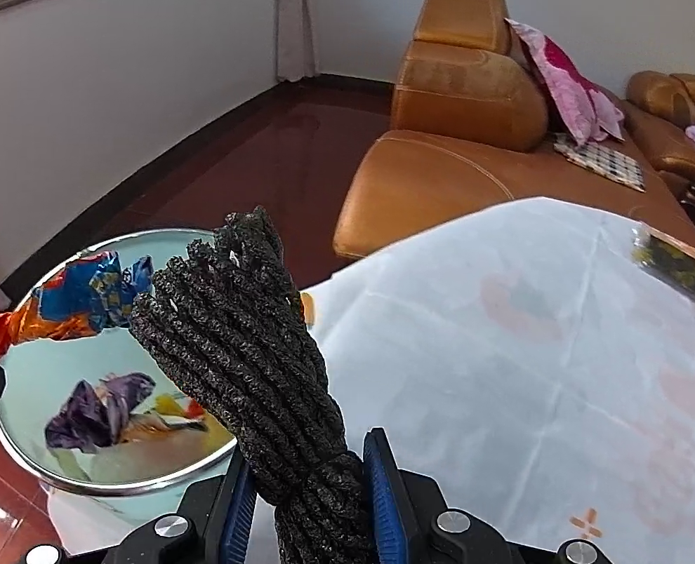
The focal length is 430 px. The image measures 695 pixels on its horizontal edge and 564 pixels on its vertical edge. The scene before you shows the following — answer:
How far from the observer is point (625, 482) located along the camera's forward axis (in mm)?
189

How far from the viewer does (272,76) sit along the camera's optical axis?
89.83 inches

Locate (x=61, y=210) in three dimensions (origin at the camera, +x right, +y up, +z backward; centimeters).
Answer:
(-89.9, 25.7, -115.8)

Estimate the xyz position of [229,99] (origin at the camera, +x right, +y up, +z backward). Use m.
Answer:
(-0.555, 0.920, -1.962)

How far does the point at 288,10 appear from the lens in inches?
82.02

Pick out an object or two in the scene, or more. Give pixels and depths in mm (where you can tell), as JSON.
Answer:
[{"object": "purple wrapper", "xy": [102, 406], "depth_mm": 282}, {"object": "dark packet", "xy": [677, 262]}]

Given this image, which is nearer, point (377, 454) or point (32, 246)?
point (377, 454)

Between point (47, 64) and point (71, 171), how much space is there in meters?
0.376

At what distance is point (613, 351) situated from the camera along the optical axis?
0.262 meters

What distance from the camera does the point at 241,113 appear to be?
207.3 centimetres

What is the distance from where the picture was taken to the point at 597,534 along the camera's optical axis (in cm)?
16.7

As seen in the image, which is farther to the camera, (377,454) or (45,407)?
(45,407)

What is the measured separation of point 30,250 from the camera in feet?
3.480

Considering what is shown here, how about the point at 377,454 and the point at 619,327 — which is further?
the point at 619,327

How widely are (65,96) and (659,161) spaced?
2.192m

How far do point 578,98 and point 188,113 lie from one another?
4.982 feet

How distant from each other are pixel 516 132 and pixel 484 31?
384 mm

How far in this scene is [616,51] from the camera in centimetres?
190.3
